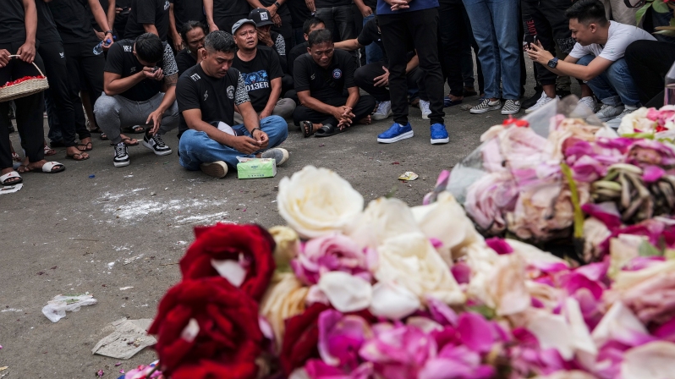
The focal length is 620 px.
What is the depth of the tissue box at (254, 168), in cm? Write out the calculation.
Endpoints: (237, 168), (276, 168)
Real span ~ 32.9 cm
Span in the image = 276 - 237 = 39 px
Distance = focal length * real span / span in the image = 620 * 32.9 / 39 = 523.0 cm
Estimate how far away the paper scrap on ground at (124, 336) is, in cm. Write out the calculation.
Endpoints: (98, 342), (156, 341)
Real span ~ 25.4 cm
Span in the image = sqrt((156 - 98)**2 + (342 - 341)**2) = 58 px
Distance = focal length * real span / span in the image = 620 * 25.4 / 58 = 271.5 cm
